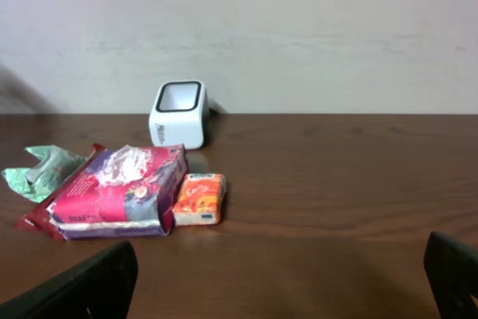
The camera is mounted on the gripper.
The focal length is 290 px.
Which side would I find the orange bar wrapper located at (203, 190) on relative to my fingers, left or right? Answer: Left.
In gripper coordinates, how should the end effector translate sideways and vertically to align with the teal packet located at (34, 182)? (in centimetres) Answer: Left by 30.5 cm, down by 10.5 cm.
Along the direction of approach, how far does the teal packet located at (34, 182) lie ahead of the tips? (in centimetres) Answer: 24.0 cm.
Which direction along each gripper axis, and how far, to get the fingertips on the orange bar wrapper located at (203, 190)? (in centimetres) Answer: Left by 8.7 cm, down by 10.6 cm, forward by 22.5 cm.
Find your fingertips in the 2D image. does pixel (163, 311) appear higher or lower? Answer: Lower.
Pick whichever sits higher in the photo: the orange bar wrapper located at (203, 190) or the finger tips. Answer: The orange bar wrapper located at (203, 190).
